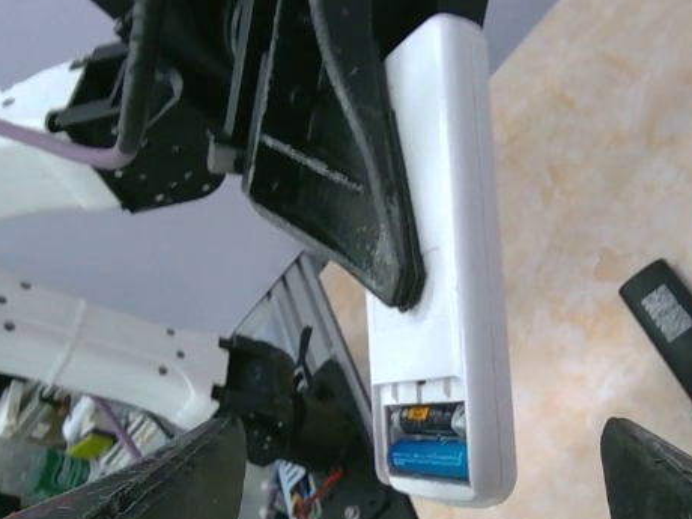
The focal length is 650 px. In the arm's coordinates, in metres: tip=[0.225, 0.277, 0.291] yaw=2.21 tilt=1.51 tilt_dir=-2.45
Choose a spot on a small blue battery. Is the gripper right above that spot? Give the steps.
Small blue battery: at (424, 458)
Where the gripper would land: (479, 464)
Error right in the image ≈ -0.020 m
Error up in the image ≈ 0.009 m
Image right, in the arm's axes = (cos(yaw), sin(yaw)) = (cos(2.21), sin(2.21)) = (-0.597, 0.803)
Image up, in the arm's axes = (-sin(yaw), cos(yaw)) = (-0.803, -0.597)
Move = error right × image right + error up × image up = -0.020 × (-0.597, 0.803) + 0.009 × (-0.803, -0.597) = (0.005, -0.021) m
Goal = tip + move = (0.225, 0.277) + (0.005, -0.021) = (0.230, 0.256) m
Distance to move = √(0.005² + (-0.021)²) = 0.022 m
Lined up (within 0.02 m)? 0.022 ≥ 0.02, so no
